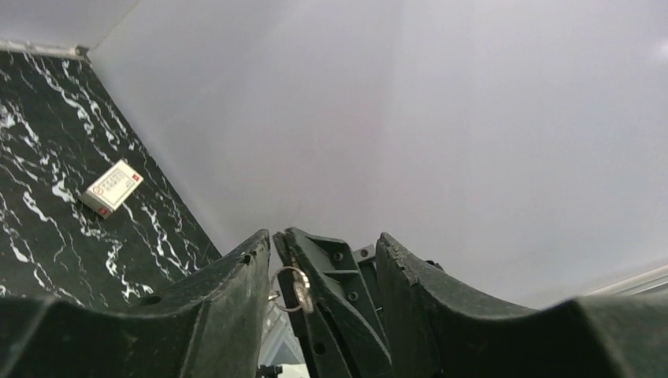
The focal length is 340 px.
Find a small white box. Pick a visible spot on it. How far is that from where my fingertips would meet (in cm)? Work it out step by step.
Where the fingertips would meet: pixel (322, 232), depth ≈ 14.9 cm
Small white box: pixel (105, 194), depth ≈ 59.5 cm
Ahead = object depth - fingertip depth = 59.5 - 14.9 = 44.6 cm
Right of the fingertips ≈ -39.0 cm
Down from the fingertips ≈ -1.3 cm
Straight-line distance = sqrt(ahead^2 + right^2 + down^2) = sqrt(44.6^2 + (-39.0)^2 + (-1.3)^2) = 59.3 cm
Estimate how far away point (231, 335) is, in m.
0.08
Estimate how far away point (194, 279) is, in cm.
8.6
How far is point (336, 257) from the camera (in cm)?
24.1
